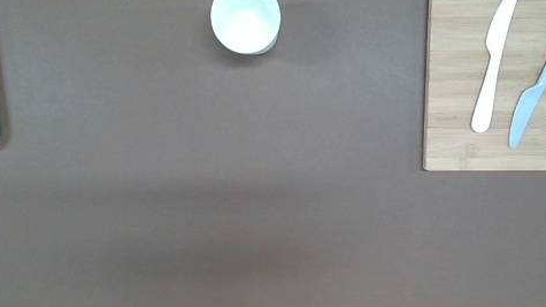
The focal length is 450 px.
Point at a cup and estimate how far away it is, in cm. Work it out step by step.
Location: (244, 12)
Opposite edges: (210, 17), (279, 17)
Apparent size = 279 - 210 = 69 px
True size ≈ 7.4 cm
Depth = focal length · true size / apparent size = 450 · 7.4 / 69 = 48.3 cm
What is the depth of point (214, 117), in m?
0.580
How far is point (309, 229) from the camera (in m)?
0.602
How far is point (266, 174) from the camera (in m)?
0.591
